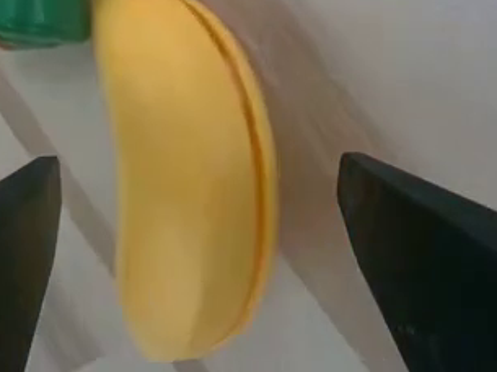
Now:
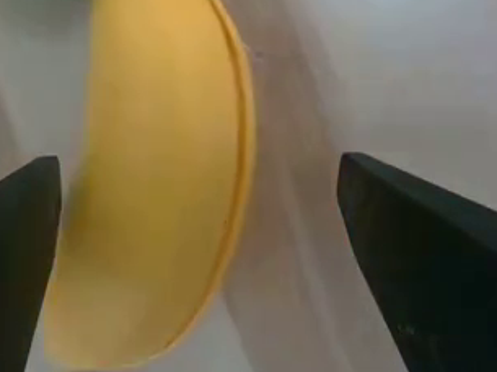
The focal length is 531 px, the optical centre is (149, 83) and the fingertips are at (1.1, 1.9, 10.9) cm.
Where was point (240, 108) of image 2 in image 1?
[244, 102]
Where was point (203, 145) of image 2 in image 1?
[220, 145]
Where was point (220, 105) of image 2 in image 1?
[226, 104]
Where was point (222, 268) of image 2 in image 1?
[266, 255]
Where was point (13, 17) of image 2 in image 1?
[42, 72]
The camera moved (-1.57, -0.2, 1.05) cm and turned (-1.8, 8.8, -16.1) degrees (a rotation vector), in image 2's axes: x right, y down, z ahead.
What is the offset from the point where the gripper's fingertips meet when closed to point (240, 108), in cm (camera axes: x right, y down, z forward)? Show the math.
In image 1: (244, 102)
Lens distortion: small
With the camera's turn undone = (244, 102) rotated by (1.8, -8.8, 16.1) degrees = (156, 99)
Disparity in x = 156 - 240 = -84 px
Pixels from centre = 156 - 149 = 7 px
Depth = (focal length · move right - pixels from centre · move ahead) / disparity = (531 · (-1.57) - 7 · 1.05) / (-84) = (-833.67 - 7.35) / (-84) = -841.02 / (-84) = 10.0 cm
Right of the camera = (x - centre x) · depth / focal length = (240 - 149) · 10.0 / 531 = 1.7 cm
Down from the camera = (y - centre y) · depth / focal length = (108 - 83) · 10.0 / 531 = 0.5 cm
Offset = (right, down, depth) - fingertips = (1.7, 0.5, 10.0) - (1.1, 1.9, 10.9) = (0.6, -1.4, -0.9) cm
Between the fingers? maybe
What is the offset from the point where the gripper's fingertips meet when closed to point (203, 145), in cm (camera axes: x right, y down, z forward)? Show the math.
In image 1: (220, 145)
Lens distortion: small
With the camera's turn undone = (220, 145) rotated by (1.8, -8.8, 16.1) degrees = (122, 134)
Disparity in x = 122 - 203 = -81 px
Pixels from centre = 122 - 149 = -27 px
Depth = (focal length · move right - pixels from centre · move ahead) / disparity = (531 · (-1.57) - (-27) · 1.05) / (-81) = (-833.67 - (-28.35)) / (-81) = -805.32 / (-81) = 9.9 cm
Right of the camera = (x - centre x) · depth / focal length = (203 - 149) · 9.9 / 531 = 1.0 cm
Down from the camera = (y - centre y) · depth / focal length = (145 - 83) · 9.9 / 531 = 1.2 cm
Offset = (right, down, depth) - fingertips = (1.0, 1.2, 9.9) - (1.1, 1.9, 10.9) = (-0.1, -0.7, -1.0) cm
Between the fingers? yes
